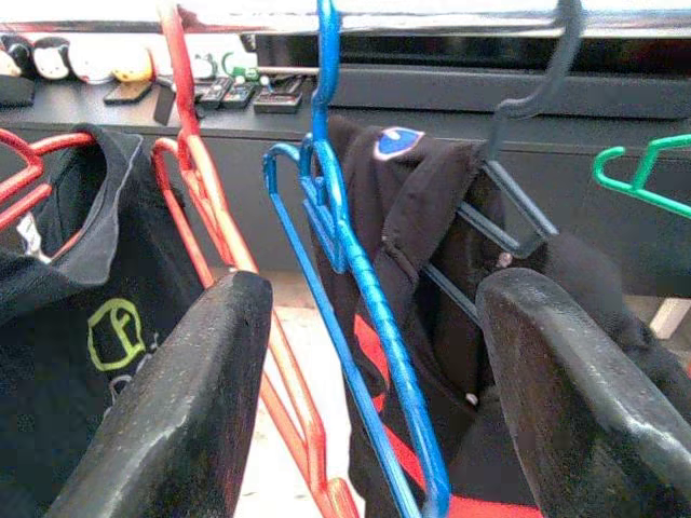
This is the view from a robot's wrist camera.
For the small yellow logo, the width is 4 centimeters.
